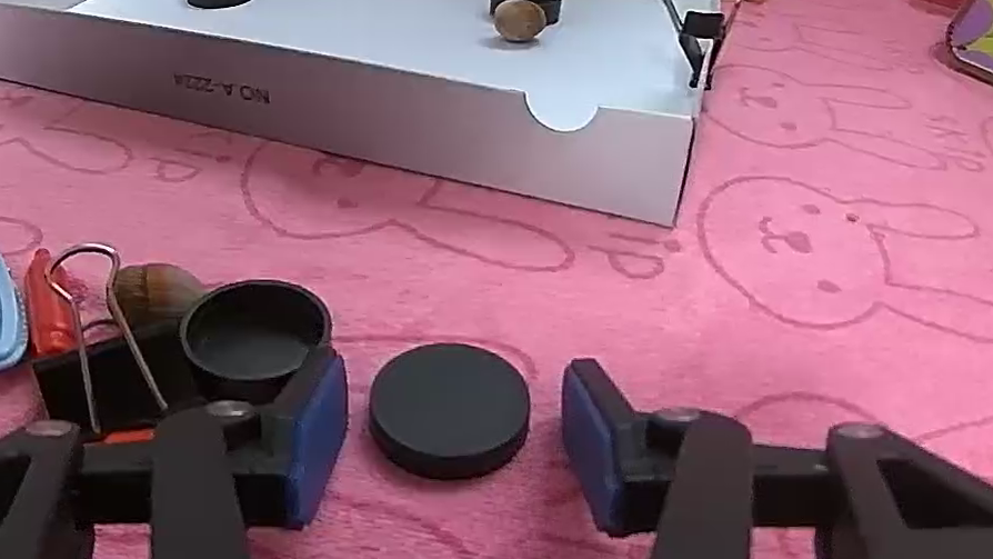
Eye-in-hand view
Is the black disc @ (447, 409)'s width bigger than 6.7 centimeters? Answer yes or no.
Answer:
No
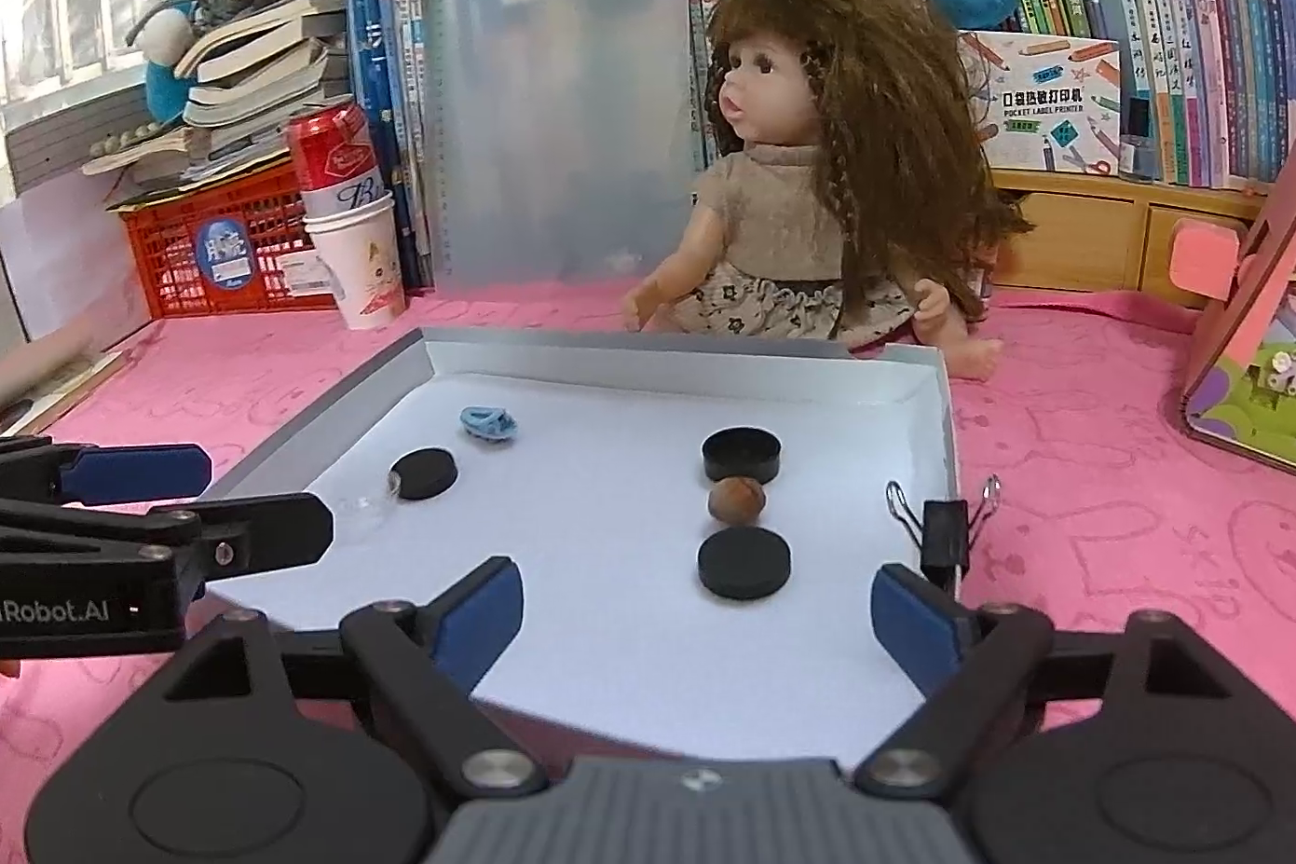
Is the disc @ (740, 564)'s width bigger than 5 centimeters? Answer yes or no.
Answer:
No
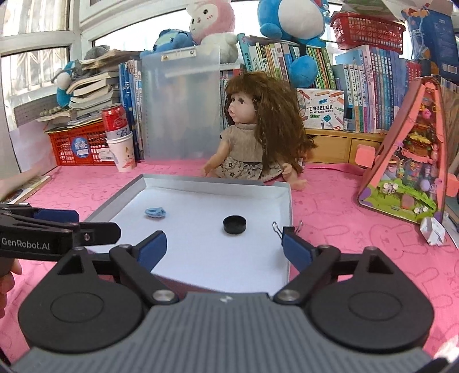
Is the black round cap @ (235, 224)'s width bigger than 2 centimeters? Answer yes or no.
Answer:
Yes
